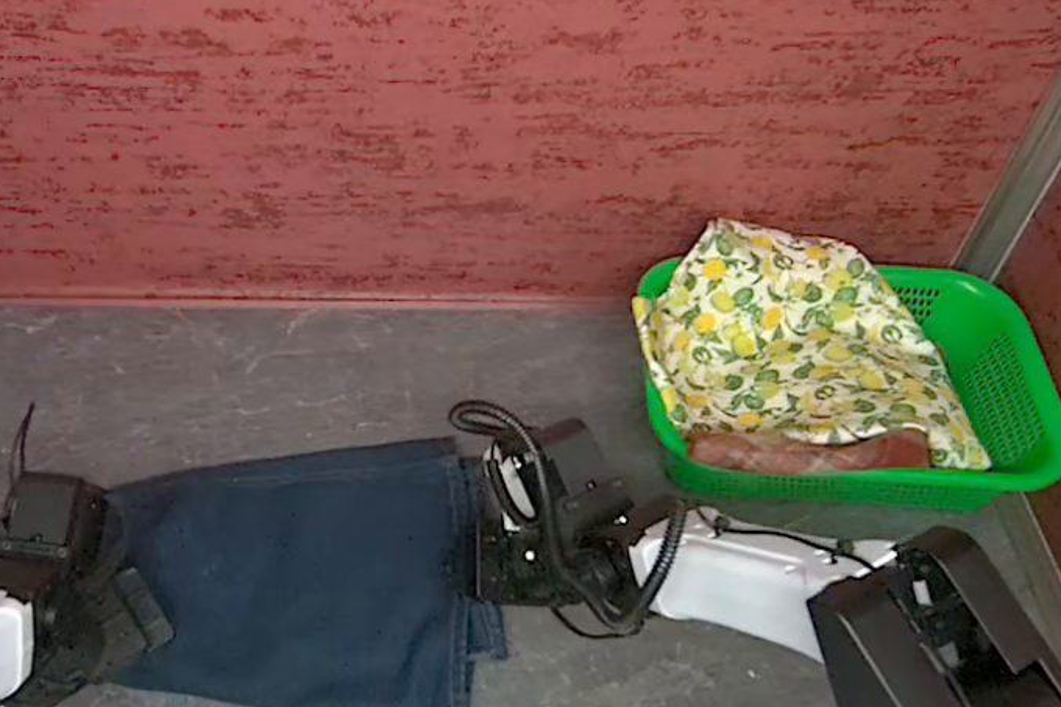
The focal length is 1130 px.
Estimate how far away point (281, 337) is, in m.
1.216
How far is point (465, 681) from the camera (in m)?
0.935
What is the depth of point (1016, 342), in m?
1.108
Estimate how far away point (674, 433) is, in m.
1.023
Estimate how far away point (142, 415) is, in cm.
114.4
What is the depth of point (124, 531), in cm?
79.4
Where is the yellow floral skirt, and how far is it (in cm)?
(766, 336), 114.8 cm
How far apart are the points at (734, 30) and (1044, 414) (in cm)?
45.8
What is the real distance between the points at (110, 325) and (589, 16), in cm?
58.5
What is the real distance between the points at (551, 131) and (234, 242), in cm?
35.2
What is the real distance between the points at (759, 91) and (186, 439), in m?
0.644
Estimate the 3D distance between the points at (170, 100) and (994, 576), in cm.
80.1
